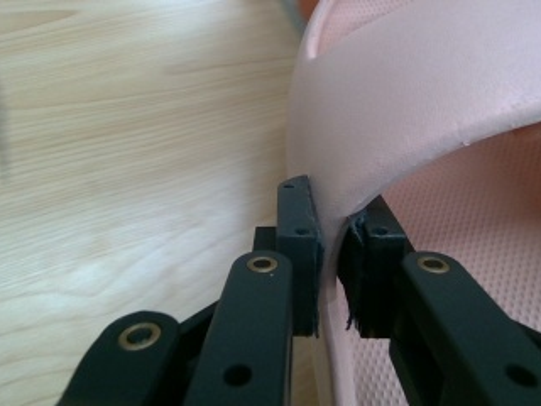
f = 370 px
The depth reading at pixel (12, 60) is 19.8 centimeters.
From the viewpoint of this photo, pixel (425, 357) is 6.8 centimeters away.
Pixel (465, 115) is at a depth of 7.5 centimeters.
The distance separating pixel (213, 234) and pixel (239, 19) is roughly 14.7 centimeters.
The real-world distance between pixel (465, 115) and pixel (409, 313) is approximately 4.3 centimeters.
